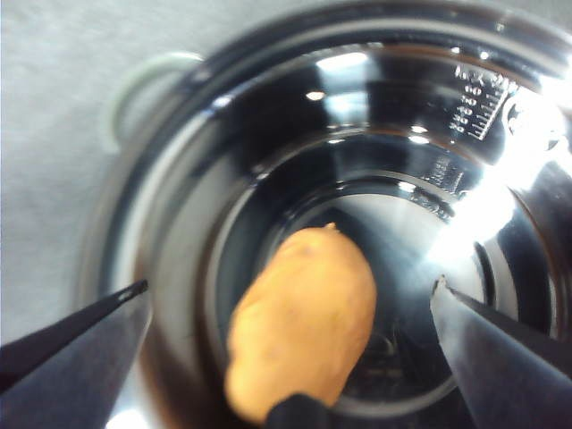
- Do you think the spot at 424,319 or the spot at 268,91 is closer to the camera? Use a full sentence.
- In the comparison between the spot at 424,319 and the spot at 268,91, the closer to the camera is the spot at 268,91.
- Camera-to-spot at 454,166 range, in cm? Use a full sentence.
- The spot at 454,166 sits 23.6 centimetres from the camera.
- Along the viewing direction, how far away is the spot at 297,17, in cm? Use a full sentence.
- The spot at 297,17 lies at roughly 18.2 centimetres from the camera.
